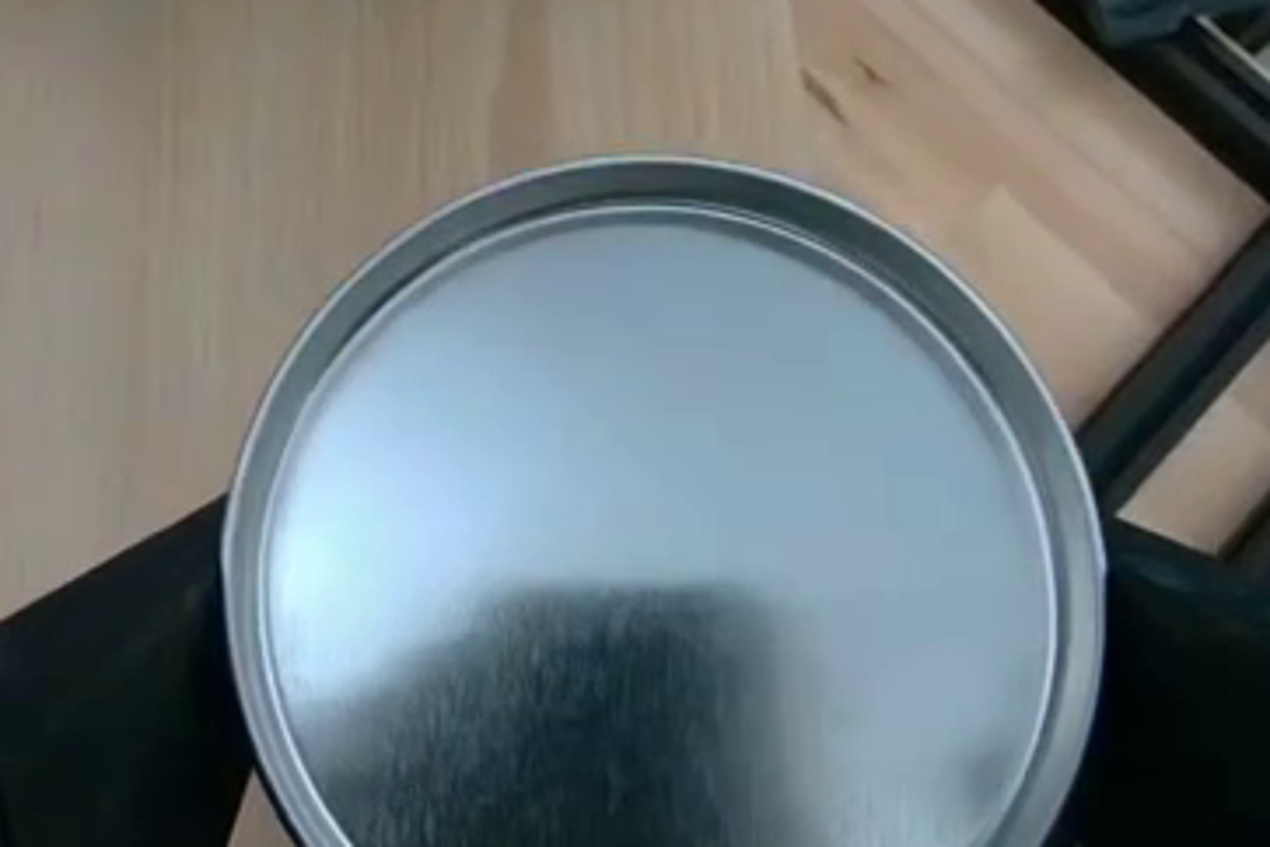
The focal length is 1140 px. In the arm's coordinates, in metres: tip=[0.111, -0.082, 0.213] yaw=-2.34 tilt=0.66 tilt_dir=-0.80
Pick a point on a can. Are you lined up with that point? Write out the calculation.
Can: pixel (662, 554)
Spot straight below the gripper: (655, 526)
Offset right in the image ≈ -0.001 m
Offset up in the image ≈ -0.005 m
Image right, in the arm's axes = (cos(yaw), sin(yaw)) = (cos(-2.34), sin(-2.34)) = (-0.696, -0.718)
Image up, in the arm's axes = (-sin(yaw), cos(yaw)) = (0.718, -0.696)
Move = offset right · image right + offset up · image up = -0.001 · (-0.696, -0.718) + (-0.005) · (0.718, -0.696) = (-0.003, 0.004) m
Goal = tip + move = (0.111, -0.082) + (-0.003, 0.004) = (0.108, -0.078) m
Distance to move = √((-0.003)² + 0.004²) = 0.005 m
Lined up (within 0.02 m)? 0.005 < 0.02, so yes
